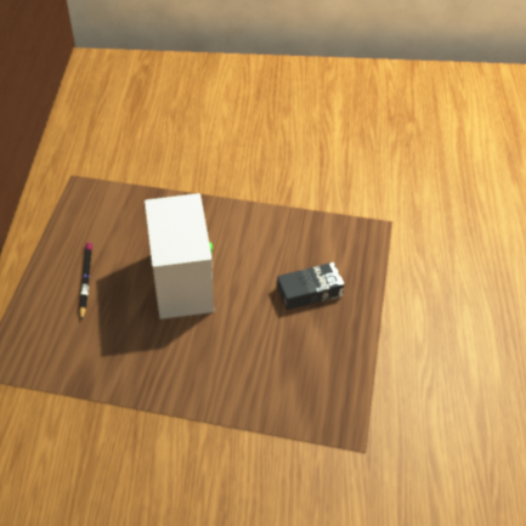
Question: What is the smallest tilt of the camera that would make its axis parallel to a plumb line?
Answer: Approx. 39°

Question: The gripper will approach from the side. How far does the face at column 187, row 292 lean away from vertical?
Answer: Approx. 0°

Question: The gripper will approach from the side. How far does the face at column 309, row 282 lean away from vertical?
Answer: Approx. 90°

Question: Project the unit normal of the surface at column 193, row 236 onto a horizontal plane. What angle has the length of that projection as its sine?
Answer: Approx. 0°

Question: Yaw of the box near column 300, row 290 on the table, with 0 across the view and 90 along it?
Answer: Approx. 18°

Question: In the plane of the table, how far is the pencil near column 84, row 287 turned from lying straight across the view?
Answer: Approx. 86°

